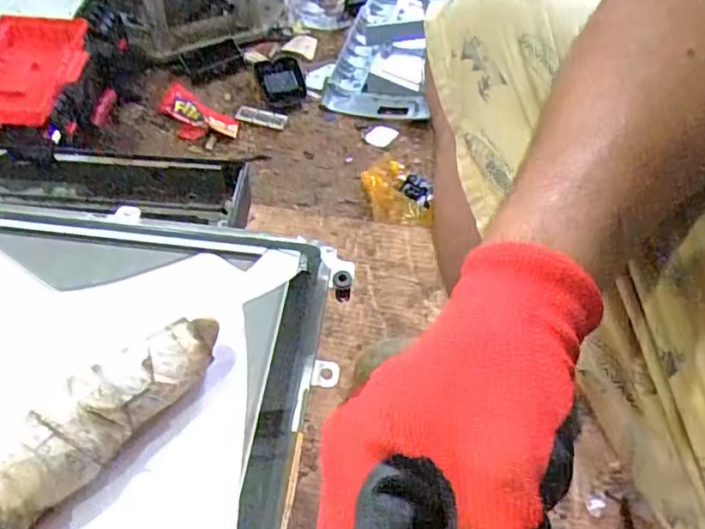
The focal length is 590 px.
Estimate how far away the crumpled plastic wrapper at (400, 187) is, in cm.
89.4
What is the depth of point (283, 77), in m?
1.040
